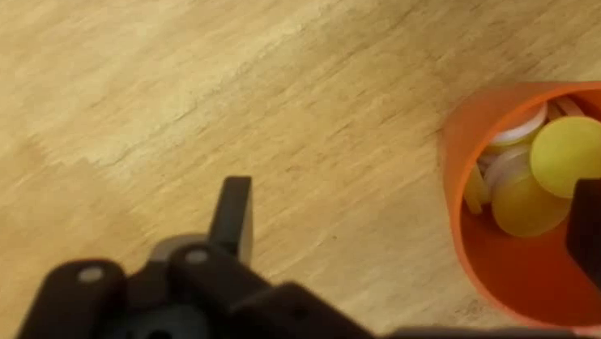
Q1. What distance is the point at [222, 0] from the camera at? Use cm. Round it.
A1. 25 cm.

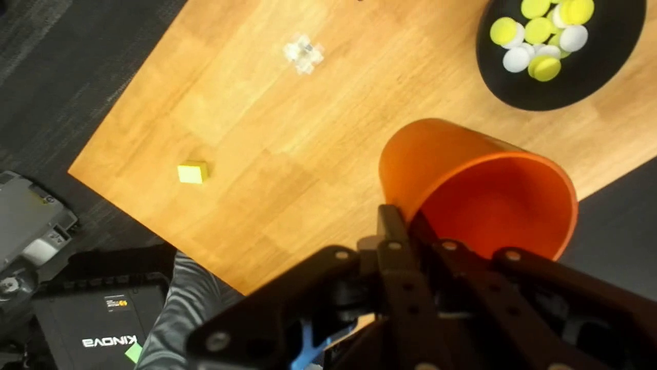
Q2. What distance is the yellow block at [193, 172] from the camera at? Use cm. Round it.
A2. 57 cm.

